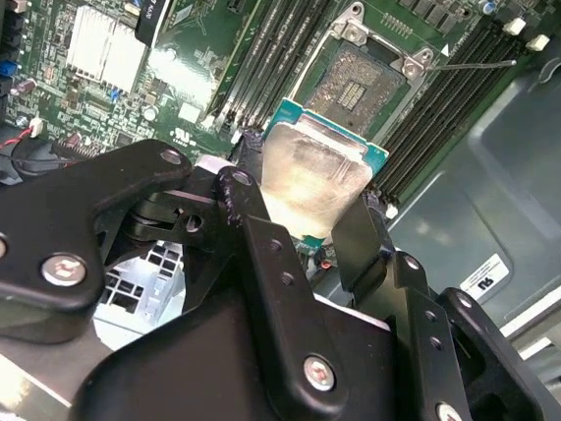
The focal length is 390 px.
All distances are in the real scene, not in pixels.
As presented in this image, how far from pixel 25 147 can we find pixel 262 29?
7.95 inches

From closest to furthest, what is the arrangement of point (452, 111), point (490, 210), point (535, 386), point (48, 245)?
point (48, 245)
point (535, 386)
point (490, 210)
point (452, 111)

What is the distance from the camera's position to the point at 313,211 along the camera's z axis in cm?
15.3

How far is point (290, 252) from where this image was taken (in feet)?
0.286

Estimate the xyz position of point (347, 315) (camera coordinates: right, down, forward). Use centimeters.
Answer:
(1.5, 2.4, 8.9)

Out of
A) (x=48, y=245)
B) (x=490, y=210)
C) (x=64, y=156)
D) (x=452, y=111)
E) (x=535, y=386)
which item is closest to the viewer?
(x=48, y=245)

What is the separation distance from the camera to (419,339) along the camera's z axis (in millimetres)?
83

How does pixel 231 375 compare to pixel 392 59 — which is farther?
pixel 392 59

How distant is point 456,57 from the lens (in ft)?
0.834

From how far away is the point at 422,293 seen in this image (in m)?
0.107

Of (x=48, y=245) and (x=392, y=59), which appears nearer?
(x=48, y=245)

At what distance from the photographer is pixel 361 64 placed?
0.841 ft

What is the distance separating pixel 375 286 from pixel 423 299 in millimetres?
19

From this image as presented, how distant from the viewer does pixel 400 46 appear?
0.252 metres

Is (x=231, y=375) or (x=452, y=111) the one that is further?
(x=452, y=111)

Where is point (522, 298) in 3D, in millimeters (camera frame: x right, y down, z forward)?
(120, 44, 192)

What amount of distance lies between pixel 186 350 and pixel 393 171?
0.269 metres

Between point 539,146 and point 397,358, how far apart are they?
0.673ft

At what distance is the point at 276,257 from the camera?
0.083 m

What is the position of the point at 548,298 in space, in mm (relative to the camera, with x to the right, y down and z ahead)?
(121, 40, 174)

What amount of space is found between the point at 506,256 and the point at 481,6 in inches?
5.96

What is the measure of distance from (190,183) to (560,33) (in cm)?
26.5

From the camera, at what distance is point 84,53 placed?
0.820 ft
